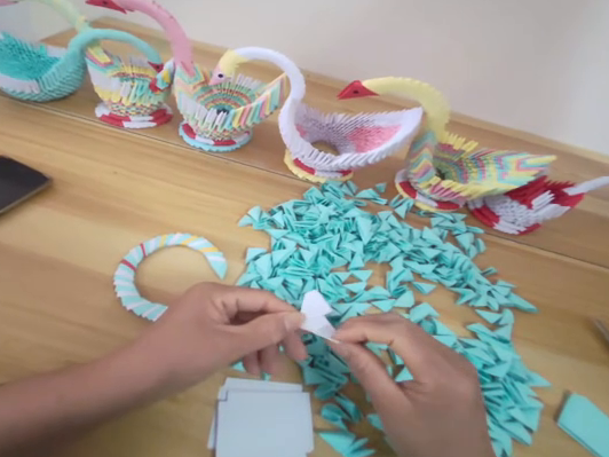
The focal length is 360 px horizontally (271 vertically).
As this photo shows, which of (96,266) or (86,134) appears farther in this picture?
(86,134)

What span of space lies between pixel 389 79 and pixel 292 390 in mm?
370

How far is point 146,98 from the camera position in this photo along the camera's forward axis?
393 millimetres

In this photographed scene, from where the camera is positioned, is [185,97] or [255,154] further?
[255,154]

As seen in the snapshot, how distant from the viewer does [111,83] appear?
366mm

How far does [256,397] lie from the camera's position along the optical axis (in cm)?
31.4

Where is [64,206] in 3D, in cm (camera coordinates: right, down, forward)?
(-24.6, -2.6, 35.0)

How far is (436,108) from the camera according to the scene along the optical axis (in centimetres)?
37.2

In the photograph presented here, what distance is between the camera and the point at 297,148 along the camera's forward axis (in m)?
0.408

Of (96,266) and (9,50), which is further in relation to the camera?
(9,50)

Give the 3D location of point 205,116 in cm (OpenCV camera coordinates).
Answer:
(-11.5, -17.1, 38.6)

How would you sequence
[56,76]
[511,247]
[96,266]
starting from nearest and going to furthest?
1. [96,266]
2. [56,76]
3. [511,247]

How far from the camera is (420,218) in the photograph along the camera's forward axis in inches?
19.39

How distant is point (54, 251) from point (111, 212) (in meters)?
0.069

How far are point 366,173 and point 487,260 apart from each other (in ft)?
0.660

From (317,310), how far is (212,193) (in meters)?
0.220

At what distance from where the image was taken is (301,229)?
40.1 centimetres

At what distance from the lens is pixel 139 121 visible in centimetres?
43.6

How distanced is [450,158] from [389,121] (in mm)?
128

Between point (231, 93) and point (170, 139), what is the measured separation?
0.387ft

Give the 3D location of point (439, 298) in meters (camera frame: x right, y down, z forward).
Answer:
(0.137, 0.091, 0.425)

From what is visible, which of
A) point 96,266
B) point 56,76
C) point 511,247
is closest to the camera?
point 96,266

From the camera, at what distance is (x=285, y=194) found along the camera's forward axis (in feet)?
1.448
